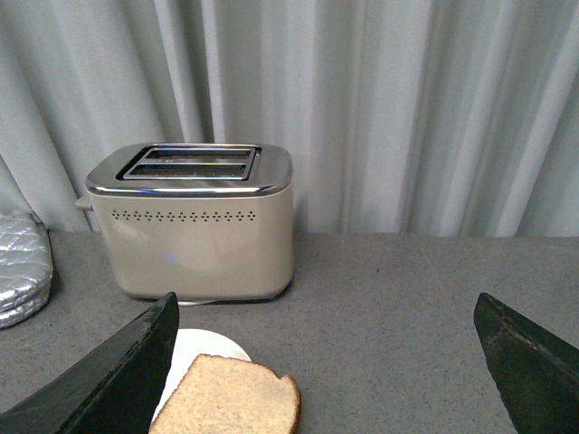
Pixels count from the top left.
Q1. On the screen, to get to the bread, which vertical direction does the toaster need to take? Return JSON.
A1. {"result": "down"}

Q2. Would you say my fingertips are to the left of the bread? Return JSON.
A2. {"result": false}

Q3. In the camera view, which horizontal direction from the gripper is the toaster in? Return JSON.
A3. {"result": "left"}

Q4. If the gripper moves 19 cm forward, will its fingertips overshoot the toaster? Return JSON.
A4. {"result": false}

